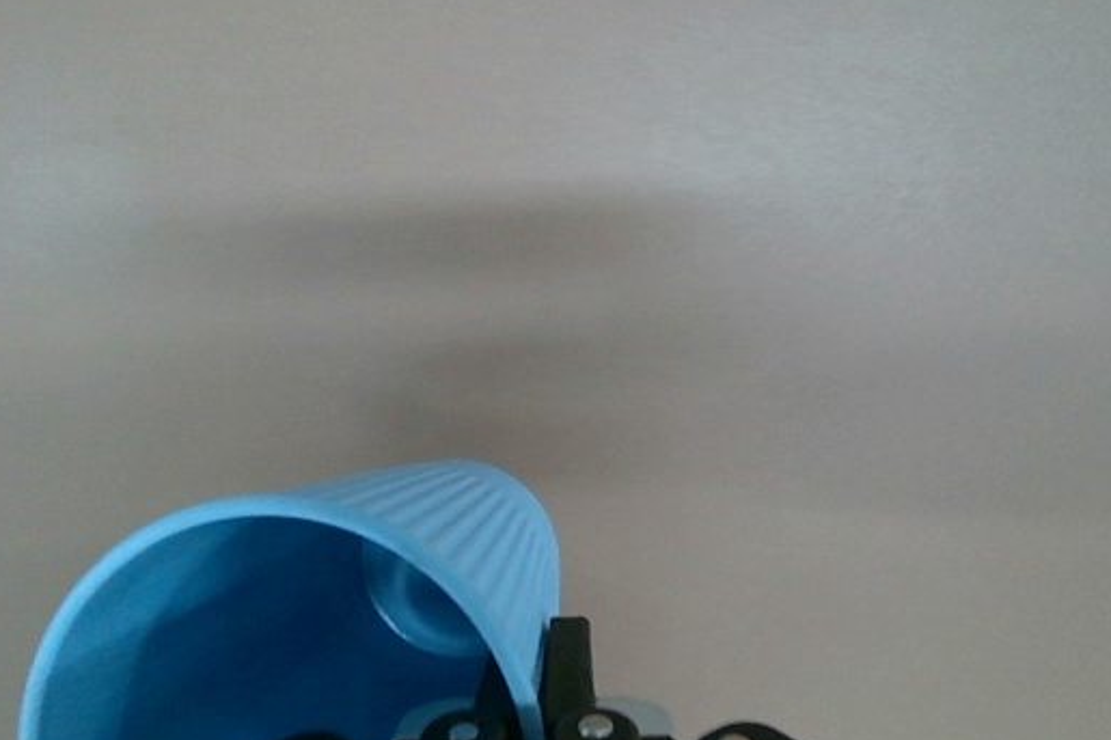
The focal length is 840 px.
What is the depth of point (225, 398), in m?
0.370
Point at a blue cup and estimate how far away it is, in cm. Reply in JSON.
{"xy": [348, 603], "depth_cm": 22.0}
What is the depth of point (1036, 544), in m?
0.364
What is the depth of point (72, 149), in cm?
35.0
